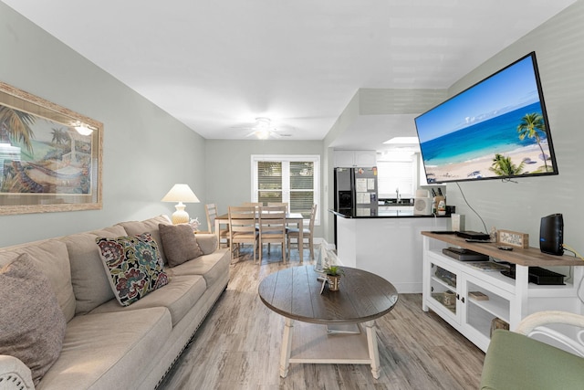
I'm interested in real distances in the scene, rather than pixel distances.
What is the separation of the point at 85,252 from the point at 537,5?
134 inches

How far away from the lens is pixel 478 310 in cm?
212

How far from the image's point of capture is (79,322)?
1.51 meters

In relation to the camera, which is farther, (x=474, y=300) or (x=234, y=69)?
(x=234, y=69)

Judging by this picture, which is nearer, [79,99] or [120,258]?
[120,258]

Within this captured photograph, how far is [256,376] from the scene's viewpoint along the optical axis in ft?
5.67

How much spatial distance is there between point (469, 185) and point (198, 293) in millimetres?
2805

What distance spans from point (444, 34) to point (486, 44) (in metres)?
0.45

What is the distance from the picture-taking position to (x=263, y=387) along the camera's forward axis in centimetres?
162

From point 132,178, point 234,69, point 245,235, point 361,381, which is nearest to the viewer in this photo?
point 361,381

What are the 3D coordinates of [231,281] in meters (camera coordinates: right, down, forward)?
(-0.83, 1.19, 3.58)

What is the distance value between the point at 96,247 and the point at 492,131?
2.97 metres

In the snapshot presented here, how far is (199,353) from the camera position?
1991mm

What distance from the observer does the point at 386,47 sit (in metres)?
2.16

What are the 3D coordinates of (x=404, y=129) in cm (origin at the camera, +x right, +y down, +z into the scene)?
(159, -93, 368)

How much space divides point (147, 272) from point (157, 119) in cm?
254

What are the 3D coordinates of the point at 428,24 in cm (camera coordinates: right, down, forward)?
(98, -122, 187)

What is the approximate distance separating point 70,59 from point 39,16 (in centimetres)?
41

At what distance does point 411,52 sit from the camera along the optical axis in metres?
2.24

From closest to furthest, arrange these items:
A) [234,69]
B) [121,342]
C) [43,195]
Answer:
[121,342] → [43,195] → [234,69]

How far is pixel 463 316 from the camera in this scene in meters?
2.09

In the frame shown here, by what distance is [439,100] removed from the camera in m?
3.04

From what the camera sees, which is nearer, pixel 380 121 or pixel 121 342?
pixel 121 342
